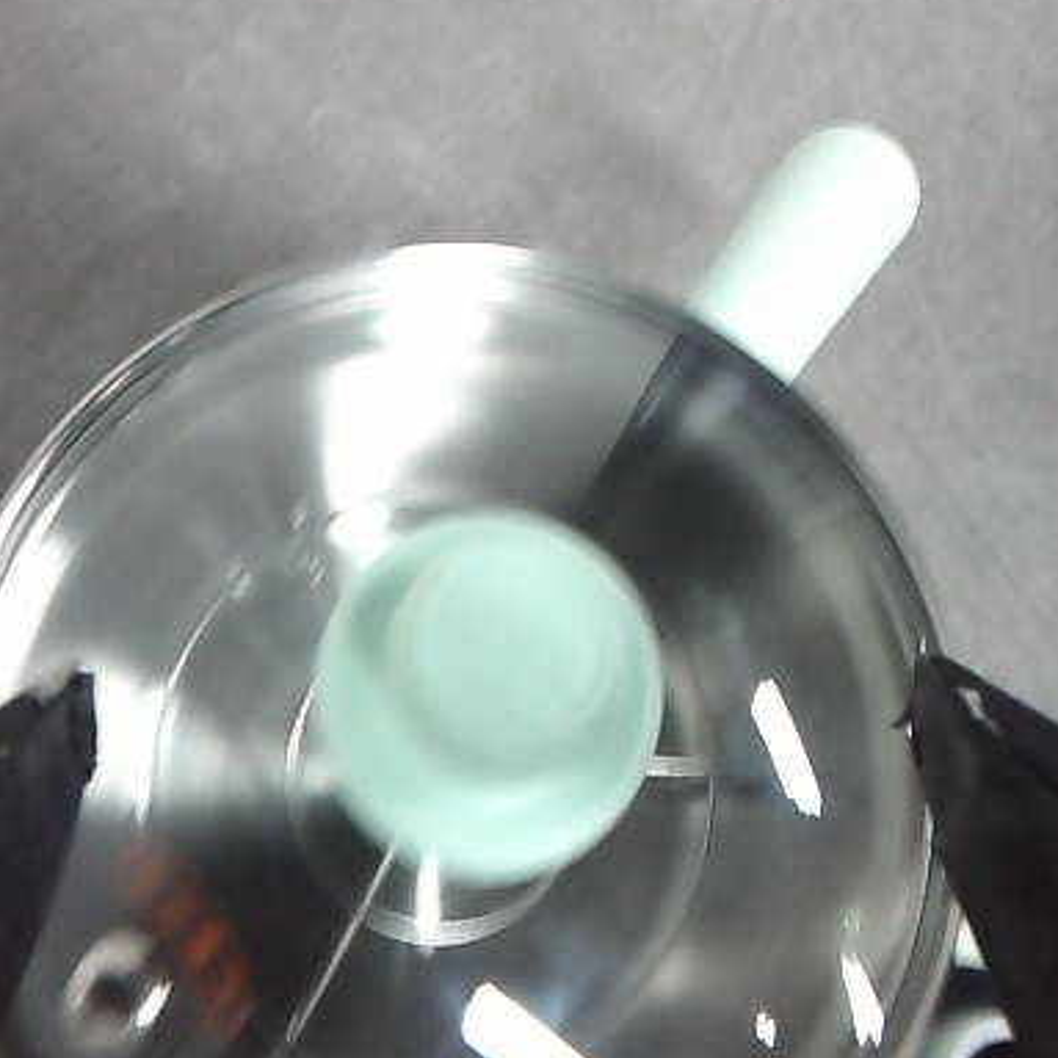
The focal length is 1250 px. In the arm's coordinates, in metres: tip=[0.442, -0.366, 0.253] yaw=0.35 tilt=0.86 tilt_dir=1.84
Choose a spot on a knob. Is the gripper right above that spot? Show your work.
Knob: at (490, 691)
Where the gripper would land: (483, 793)
Offset right in the picture ≈ 0.001 m
Offset up in the picture ≈ 0.010 m
Picture right, in the arm's axes = (cos(yaw), sin(yaw)) = (cos(0.35), sin(0.35)) = (0.939, 0.343)
Picture up, in the arm's axes = (-sin(yaw), cos(yaw)) = (-0.343, 0.939)
Move = offset right × picture right + offset up × picture up = 0.001 × (0.939, 0.343) + 0.010 × (-0.343, 0.939) = (-0.002, 0.010) m
Goal = tip + move = (0.442, -0.366) + (-0.002, 0.010) = (0.440, -0.356) m
Length of the move = √((-0.002)² + 0.010²) = 0.010 m
Lined up (within 0.02 m)? 0.010 < 0.02, so yes
